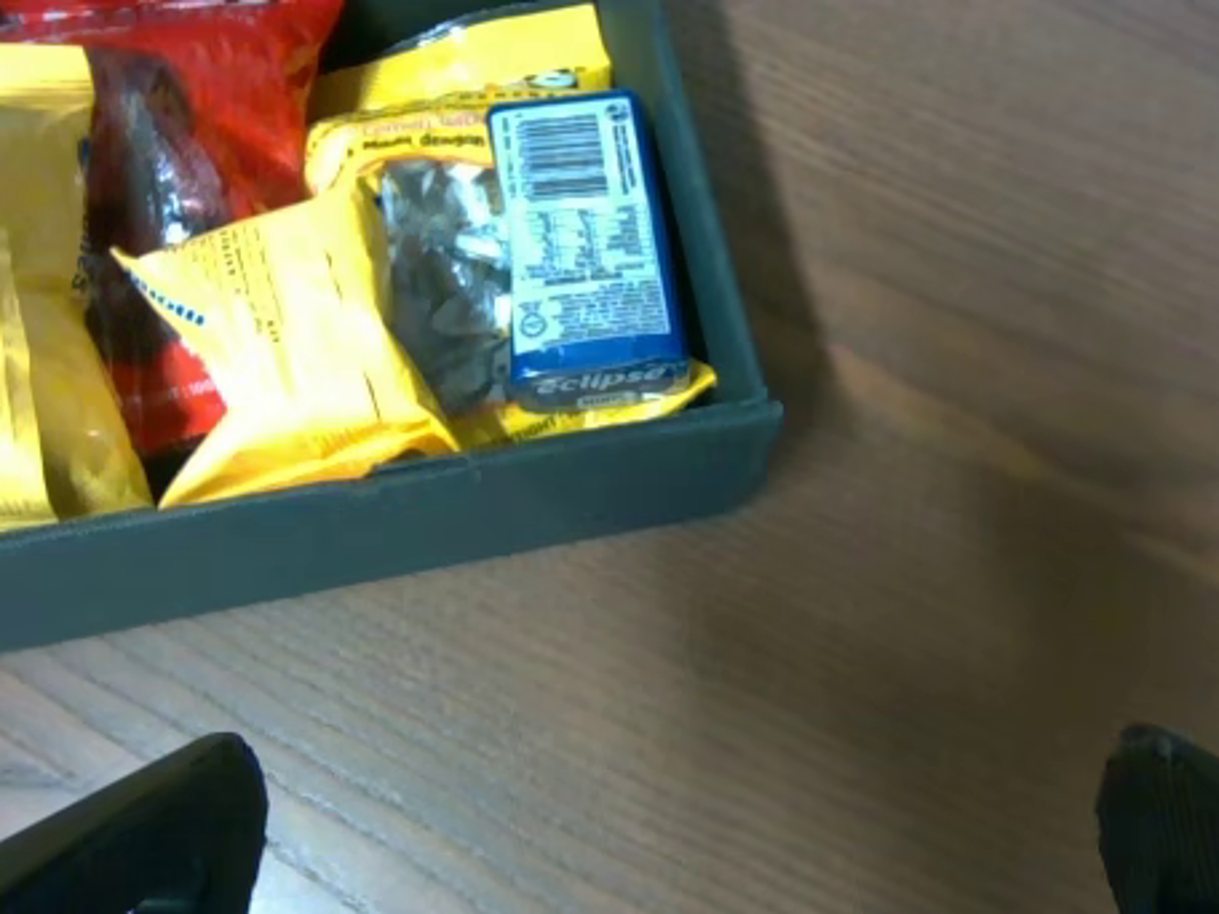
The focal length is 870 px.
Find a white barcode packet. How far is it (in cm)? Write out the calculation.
Position in the image: (594, 324)
Endpoints: (512, 260), (666, 242)
Span in pixels = sqrt((666 - 512)^2 + (260 - 242)^2) = 155 px
True span ≈ 3.5 cm
Depth = focal length * true span / span in pixels = 870 * 3.5 / 155 = 19.6 cm
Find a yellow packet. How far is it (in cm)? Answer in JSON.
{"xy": [263, 289], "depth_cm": 17.7}
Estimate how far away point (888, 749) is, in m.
0.230
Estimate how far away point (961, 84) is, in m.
0.303
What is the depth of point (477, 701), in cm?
22.5
